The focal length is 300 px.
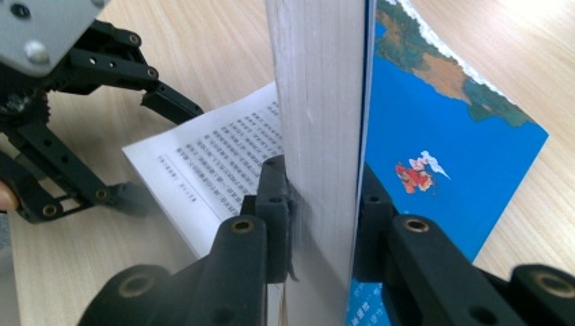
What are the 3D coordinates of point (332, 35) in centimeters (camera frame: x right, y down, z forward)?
(1.1, -3.0, 6.9)

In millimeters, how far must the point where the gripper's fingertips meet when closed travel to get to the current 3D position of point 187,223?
97

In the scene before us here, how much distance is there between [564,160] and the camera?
0.780 ft

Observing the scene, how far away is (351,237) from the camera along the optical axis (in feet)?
0.27

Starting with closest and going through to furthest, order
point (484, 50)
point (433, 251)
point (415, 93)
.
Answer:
point (433, 251) → point (415, 93) → point (484, 50)

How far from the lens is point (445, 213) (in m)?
0.21

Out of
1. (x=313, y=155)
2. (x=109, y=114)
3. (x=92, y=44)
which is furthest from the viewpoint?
(x=109, y=114)

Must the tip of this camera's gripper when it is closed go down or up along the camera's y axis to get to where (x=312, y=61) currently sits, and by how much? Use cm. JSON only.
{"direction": "up", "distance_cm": 3.1}

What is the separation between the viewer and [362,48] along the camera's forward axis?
0.07 meters

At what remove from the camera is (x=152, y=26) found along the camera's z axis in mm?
273

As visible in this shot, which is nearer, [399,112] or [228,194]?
[228,194]

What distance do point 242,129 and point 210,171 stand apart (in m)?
0.04

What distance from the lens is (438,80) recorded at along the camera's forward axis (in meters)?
0.26

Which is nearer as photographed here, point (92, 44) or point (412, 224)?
point (412, 224)

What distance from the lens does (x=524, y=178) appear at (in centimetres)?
22.7

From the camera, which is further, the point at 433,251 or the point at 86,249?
the point at 86,249

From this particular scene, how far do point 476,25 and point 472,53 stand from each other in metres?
0.05

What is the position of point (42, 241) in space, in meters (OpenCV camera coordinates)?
(-0.153, 0.049, 0.183)

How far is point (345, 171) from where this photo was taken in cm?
7.9

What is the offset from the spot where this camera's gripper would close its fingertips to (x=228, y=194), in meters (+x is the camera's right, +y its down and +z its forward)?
(-0.046, 0.014, 0.076)

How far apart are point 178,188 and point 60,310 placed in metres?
0.09

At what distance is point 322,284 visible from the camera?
0.09 meters

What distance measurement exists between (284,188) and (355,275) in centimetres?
3.2

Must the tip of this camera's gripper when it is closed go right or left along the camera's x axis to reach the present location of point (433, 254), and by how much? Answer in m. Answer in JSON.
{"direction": "right", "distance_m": 0.021}

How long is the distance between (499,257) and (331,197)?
0.18 metres

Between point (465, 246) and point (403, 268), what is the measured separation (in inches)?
6.66

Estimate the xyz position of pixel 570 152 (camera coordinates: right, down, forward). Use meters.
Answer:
(0.234, -0.008, 0.242)
